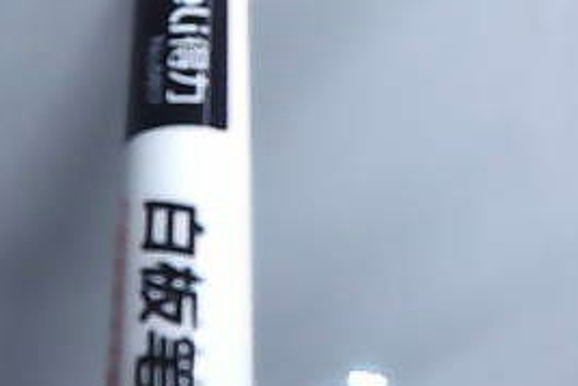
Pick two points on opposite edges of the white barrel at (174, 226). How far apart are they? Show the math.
Real size ≈ 1.4 cm
Edge pixels: (124, 222), (253, 233)
Size in the image = √((253 − 124)² + (233 − 222)²) = 129 px
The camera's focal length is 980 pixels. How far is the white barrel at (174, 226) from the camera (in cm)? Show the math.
Depth = focal length × real size / size in the image = 980 × 1.4 / 129 = 10.6 cm
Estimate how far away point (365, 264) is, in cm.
20.3
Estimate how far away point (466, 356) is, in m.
0.215
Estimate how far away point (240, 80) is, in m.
0.114
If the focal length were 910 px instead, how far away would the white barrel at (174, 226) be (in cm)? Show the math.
Depth = focal length × real size / size in the image = 910 × 1.4 / 129 = 9.9 cm
